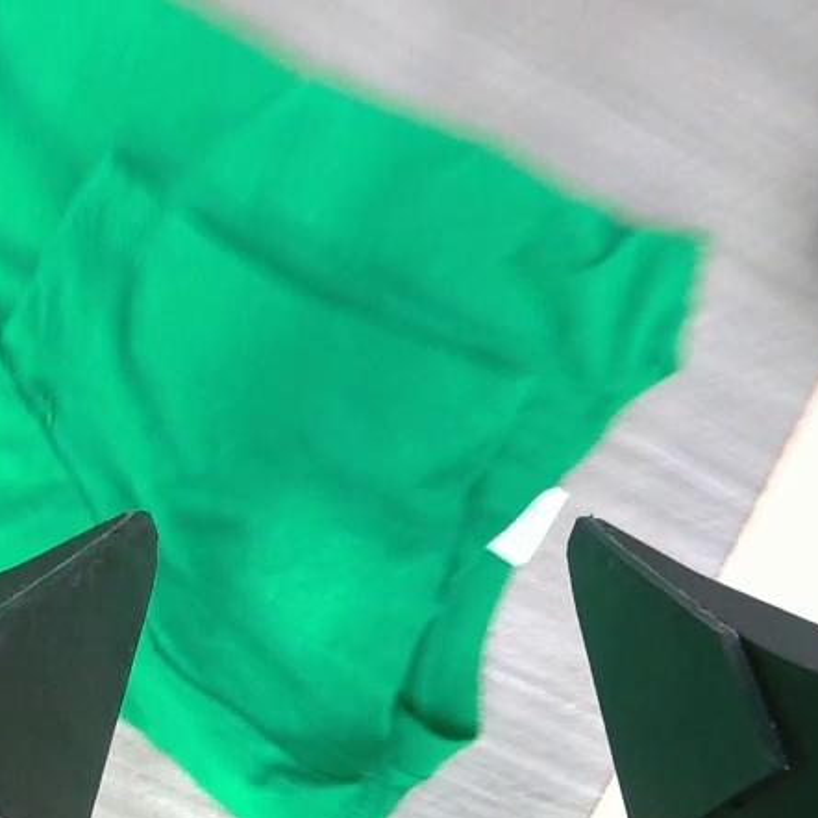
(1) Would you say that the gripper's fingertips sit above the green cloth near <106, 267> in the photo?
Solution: no
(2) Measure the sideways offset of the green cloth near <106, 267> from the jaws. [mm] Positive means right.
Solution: -86
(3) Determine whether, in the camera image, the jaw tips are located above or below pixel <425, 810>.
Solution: above
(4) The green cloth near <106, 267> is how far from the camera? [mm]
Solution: 241
